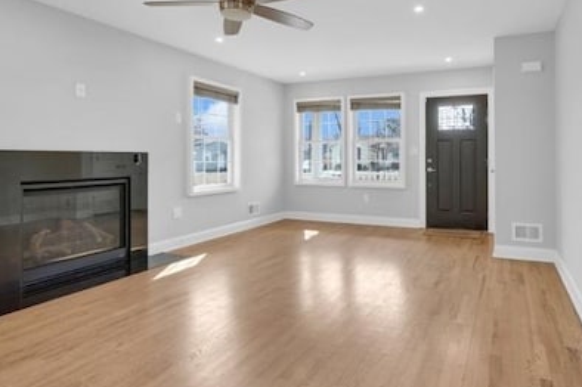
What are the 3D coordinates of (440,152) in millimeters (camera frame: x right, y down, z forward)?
(2413, -655, 5823)

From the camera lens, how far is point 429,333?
2.55 m

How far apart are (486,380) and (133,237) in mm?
3820

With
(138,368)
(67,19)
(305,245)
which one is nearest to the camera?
(138,368)

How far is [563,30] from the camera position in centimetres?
312

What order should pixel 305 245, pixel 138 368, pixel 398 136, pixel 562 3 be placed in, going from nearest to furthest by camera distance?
pixel 138 368
pixel 562 3
pixel 305 245
pixel 398 136

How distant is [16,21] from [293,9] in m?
2.38

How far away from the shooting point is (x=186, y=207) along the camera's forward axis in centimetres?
539

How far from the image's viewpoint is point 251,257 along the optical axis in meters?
4.72

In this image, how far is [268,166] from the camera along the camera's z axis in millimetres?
6952

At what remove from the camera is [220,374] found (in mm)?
2271

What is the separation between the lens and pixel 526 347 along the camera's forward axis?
2.26 meters

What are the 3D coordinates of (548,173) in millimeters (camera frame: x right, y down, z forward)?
(2840, -214, 3837)

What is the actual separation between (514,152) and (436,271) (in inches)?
63.8

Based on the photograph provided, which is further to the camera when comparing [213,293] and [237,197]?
[237,197]

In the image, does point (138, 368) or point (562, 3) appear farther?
point (562, 3)

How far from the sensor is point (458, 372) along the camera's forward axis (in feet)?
6.79

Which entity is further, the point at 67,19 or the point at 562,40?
the point at 67,19

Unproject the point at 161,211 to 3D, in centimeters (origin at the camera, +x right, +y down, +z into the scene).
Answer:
(-150, 19, 504)

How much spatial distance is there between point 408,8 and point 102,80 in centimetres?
323

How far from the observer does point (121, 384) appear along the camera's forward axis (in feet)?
7.41

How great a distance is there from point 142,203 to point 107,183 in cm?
44

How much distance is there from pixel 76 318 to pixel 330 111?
192 inches
